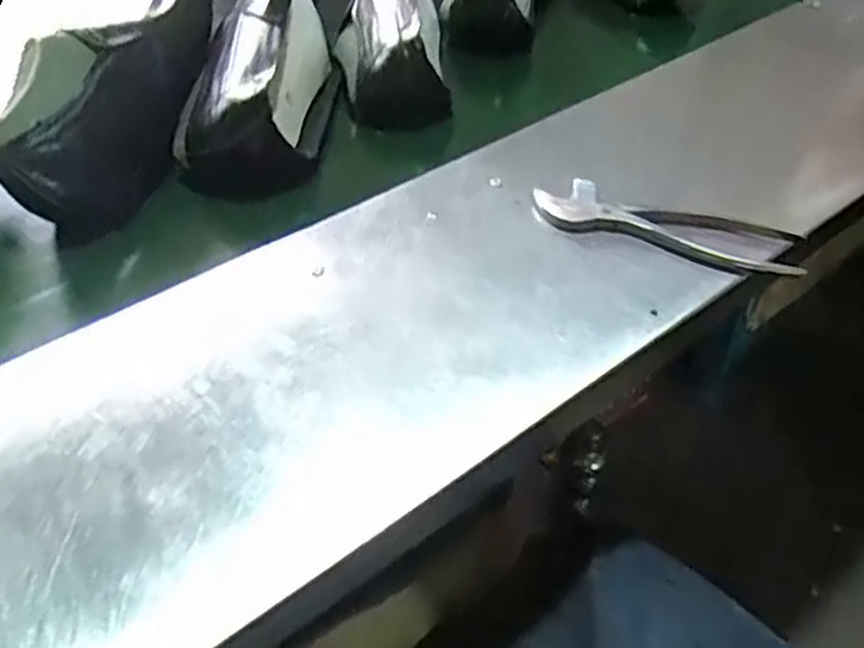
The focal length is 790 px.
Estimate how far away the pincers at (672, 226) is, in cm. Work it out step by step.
Opposite edges: (532, 197), (805, 269)
Real size ≈ 20.4 cm
Size in the image = √((805 − 532)² + (269 − 197)²) = 282 px
Depth = focal length × real size ÷ size in the image = 790 × 20.4 ÷ 282 = 57.1 cm
